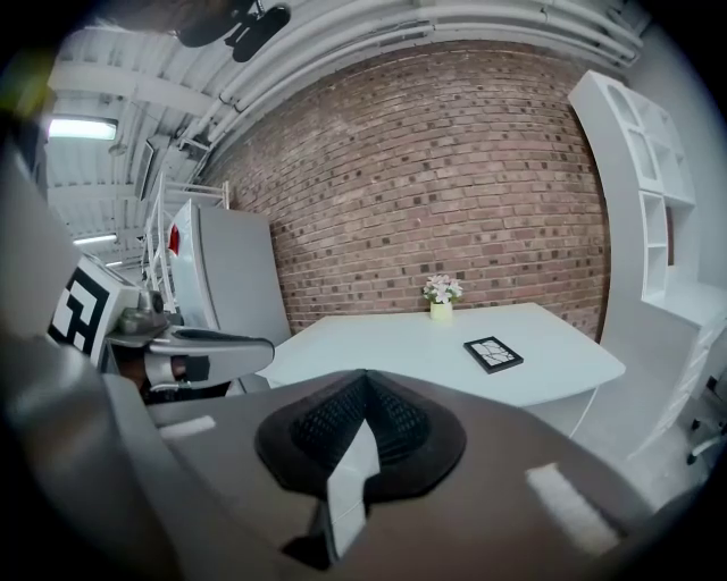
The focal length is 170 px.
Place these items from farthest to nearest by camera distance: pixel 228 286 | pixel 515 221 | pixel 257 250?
pixel 257 250 → pixel 228 286 → pixel 515 221

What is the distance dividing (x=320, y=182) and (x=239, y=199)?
35.88 inches

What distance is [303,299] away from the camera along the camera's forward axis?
1147 millimetres

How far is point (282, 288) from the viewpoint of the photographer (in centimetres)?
120.5

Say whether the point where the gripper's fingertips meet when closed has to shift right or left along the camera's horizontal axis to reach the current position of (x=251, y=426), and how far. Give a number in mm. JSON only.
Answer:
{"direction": "left", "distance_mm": 31}

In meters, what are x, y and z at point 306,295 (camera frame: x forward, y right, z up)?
(1.133, -0.414, -0.062)

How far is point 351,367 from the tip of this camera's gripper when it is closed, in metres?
0.439

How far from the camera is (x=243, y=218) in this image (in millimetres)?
859

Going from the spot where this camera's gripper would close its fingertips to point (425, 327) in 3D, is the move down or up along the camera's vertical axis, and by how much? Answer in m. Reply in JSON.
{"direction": "down", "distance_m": 0.119}

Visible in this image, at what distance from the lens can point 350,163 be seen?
2.795 feet

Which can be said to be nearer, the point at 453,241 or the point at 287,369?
the point at 287,369

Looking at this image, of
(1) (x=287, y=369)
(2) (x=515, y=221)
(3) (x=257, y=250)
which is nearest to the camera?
(1) (x=287, y=369)

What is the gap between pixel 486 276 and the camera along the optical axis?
0.743m

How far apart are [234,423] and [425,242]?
88.8 cm

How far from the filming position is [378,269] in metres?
0.927

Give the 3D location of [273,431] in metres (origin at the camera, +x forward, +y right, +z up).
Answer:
(0.041, -0.030, -0.047)

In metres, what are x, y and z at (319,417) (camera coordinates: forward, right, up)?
(0.060, -0.020, -0.055)

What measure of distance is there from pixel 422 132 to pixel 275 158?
40.71 inches

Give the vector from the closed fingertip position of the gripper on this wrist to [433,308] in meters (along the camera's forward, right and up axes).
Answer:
(0.624, 0.304, -0.043)

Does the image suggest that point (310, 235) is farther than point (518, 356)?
Yes

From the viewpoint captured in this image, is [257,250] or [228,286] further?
[257,250]

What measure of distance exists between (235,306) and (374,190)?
0.979 metres

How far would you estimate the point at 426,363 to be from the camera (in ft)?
1.472

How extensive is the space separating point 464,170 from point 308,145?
3.154 feet

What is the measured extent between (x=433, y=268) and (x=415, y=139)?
0.692 meters

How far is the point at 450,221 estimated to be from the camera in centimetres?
75.4

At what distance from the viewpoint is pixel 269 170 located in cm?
105.0
